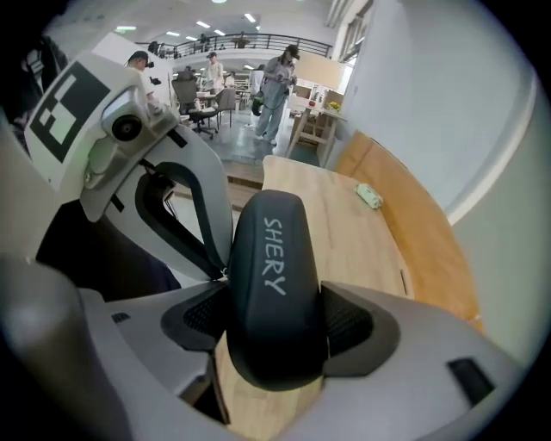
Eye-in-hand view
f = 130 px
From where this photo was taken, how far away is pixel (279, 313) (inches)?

Its depth is about 2.7 inches.

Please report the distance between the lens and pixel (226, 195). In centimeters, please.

About 8.6 centimeters.

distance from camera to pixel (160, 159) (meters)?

Pixel (160, 159) sits about 0.065 meters away.

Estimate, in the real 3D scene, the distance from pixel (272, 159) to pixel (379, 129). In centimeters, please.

Roughly 102.4 centimeters in a straight line.

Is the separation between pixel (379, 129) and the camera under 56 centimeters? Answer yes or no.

no

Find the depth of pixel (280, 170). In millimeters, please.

The camera is 690 millimeters from pixel (280, 170).

